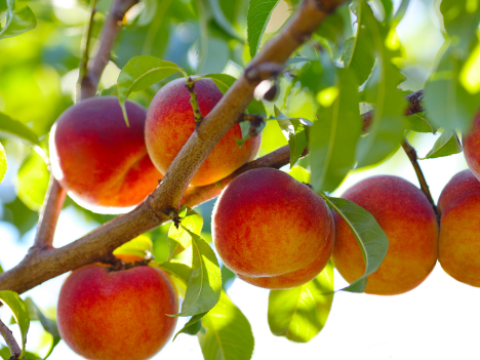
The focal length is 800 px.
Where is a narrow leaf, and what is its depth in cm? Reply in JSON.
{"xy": [363, 237], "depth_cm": 45.7}
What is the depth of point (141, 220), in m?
0.48
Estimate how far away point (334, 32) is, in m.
0.36
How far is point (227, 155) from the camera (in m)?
0.48
